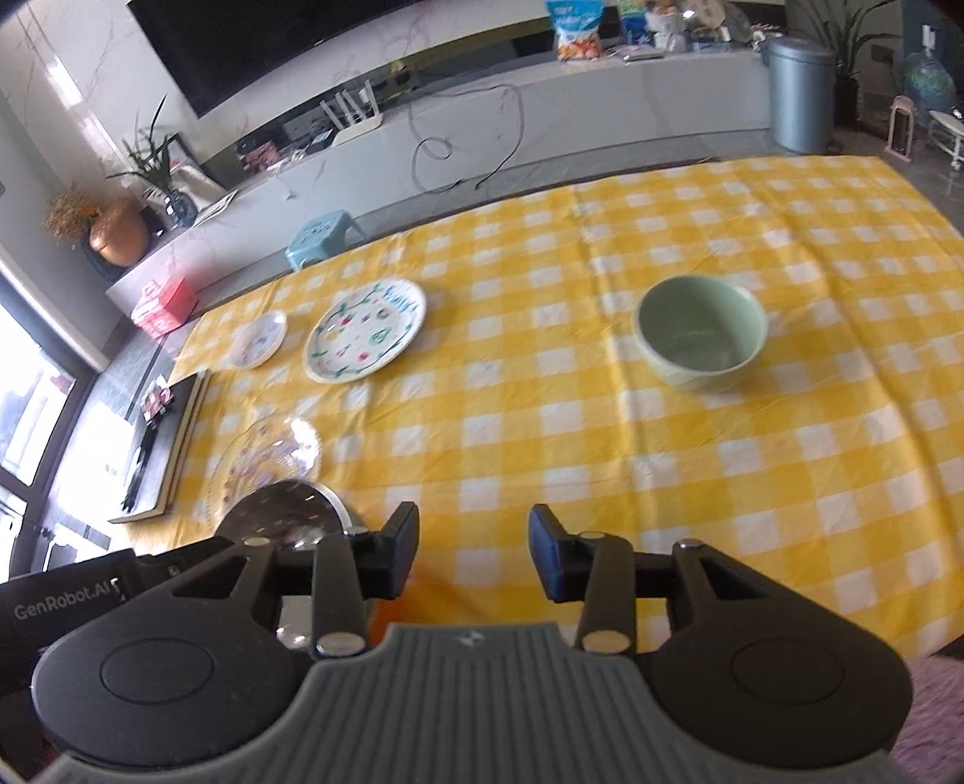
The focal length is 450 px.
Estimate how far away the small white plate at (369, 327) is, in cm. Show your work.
True size ~ 14.9 cm
Edges: (307, 374), (420, 289)
Size in the image = sqrt((420 - 307)**2 + (374 - 289)**2) = 141 px
Distance from the camera = focal length * true size / size in the image = 450 * 14.9 / 141 = 47.6 cm
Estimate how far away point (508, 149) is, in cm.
136.7
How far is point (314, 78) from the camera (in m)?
1.307
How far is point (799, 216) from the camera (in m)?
0.371
